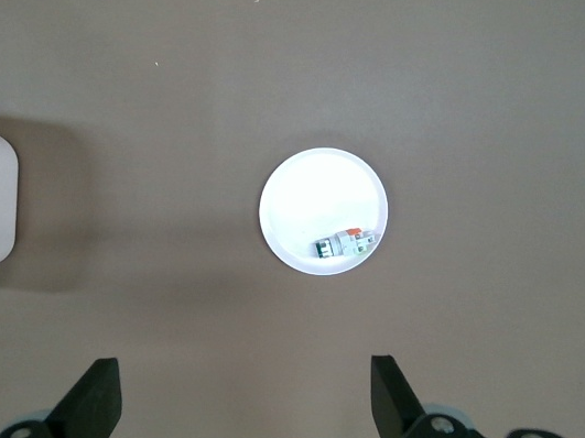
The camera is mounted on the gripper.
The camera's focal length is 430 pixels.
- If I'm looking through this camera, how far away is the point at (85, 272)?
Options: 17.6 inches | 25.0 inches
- 25.0 inches
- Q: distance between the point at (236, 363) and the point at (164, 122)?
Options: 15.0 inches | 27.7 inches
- 15.0 inches
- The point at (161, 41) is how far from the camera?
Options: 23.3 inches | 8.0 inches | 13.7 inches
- 23.3 inches
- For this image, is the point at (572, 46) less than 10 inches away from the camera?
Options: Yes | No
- No
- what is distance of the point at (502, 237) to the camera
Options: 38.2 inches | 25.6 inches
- 25.6 inches
